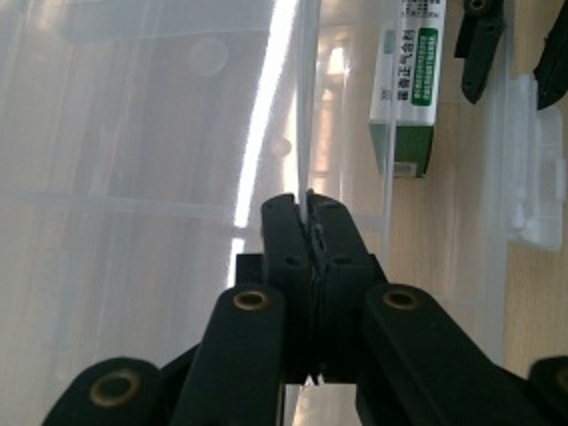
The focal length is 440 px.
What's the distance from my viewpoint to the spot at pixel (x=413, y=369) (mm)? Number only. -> 59
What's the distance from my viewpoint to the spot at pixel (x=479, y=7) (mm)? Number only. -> 172
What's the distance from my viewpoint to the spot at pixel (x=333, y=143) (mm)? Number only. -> 294
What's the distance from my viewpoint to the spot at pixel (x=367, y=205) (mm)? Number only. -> 282
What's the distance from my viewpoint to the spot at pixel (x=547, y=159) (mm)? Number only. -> 204
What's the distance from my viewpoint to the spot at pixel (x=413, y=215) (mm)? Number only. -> 274
